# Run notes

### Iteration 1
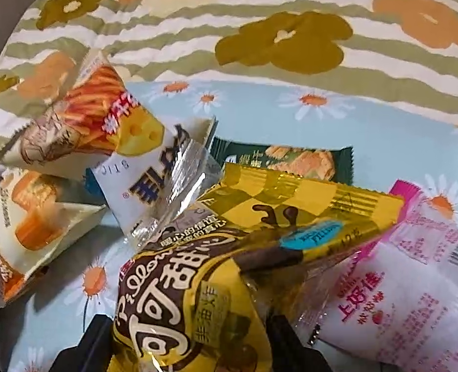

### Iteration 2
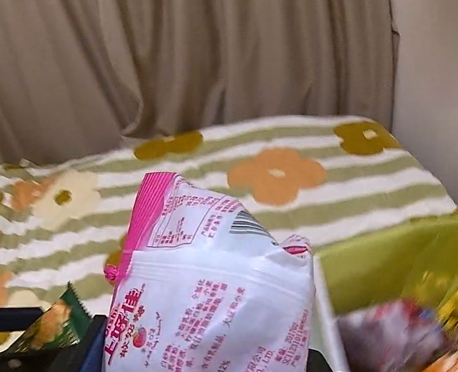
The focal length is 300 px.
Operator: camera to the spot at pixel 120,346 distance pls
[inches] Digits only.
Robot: 3.6
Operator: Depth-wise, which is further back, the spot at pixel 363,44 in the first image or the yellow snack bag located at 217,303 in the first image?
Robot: spot at pixel 363,44 in the first image
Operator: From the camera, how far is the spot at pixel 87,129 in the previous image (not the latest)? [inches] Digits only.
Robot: 6.2
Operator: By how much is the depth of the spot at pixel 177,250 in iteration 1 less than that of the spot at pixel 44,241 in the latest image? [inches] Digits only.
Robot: 27.4
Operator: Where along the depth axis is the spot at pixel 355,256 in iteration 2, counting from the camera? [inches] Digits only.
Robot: 9.7
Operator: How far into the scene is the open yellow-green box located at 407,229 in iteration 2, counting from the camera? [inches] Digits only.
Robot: 10.1
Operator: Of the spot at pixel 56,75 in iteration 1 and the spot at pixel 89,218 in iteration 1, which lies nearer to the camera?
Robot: spot at pixel 89,218 in iteration 1
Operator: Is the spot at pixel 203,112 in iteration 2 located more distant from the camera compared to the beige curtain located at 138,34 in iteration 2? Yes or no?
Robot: Yes.
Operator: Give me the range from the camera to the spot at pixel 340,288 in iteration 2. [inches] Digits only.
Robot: 9.8
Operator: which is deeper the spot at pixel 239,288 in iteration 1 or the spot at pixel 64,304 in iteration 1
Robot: spot at pixel 64,304 in iteration 1
